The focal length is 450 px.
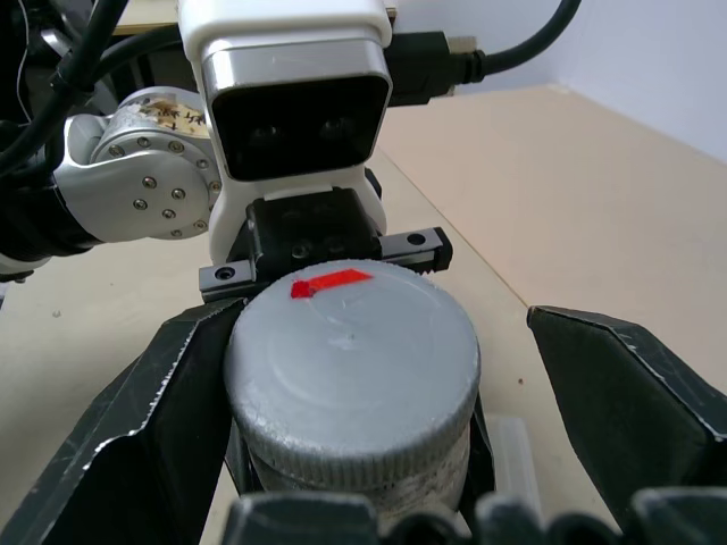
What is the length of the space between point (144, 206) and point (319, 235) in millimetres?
103

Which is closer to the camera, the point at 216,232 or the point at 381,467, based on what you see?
the point at 381,467

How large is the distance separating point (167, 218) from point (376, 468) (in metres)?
0.162

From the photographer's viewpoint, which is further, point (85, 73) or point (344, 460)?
point (85, 73)

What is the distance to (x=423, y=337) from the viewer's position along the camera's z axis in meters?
0.083

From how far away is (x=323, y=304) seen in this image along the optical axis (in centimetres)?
9.1

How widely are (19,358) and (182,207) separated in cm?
22.1

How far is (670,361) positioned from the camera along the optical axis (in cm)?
6.7

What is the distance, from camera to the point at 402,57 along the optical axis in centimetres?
11.3

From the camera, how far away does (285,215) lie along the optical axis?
0.127 m

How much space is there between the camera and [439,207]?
46.7 centimetres

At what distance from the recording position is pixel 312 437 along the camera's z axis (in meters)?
0.069

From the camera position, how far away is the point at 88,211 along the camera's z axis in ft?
0.599

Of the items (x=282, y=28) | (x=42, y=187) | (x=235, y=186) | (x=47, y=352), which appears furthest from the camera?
(x=47, y=352)

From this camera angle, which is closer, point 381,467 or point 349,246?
point 381,467

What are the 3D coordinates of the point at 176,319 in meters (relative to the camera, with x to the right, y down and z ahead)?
(-0.032, 0.009, 0.079)

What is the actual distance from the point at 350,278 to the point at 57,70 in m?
0.089

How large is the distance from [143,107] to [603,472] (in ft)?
0.639

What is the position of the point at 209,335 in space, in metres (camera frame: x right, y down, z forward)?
(-0.025, 0.011, 0.077)

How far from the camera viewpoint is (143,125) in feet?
0.567

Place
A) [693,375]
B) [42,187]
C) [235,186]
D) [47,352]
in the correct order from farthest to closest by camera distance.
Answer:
[47,352] → [42,187] → [235,186] → [693,375]

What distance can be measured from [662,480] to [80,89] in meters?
0.144

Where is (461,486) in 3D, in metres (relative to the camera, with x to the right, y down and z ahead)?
(0.021, 0.043, 0.088)
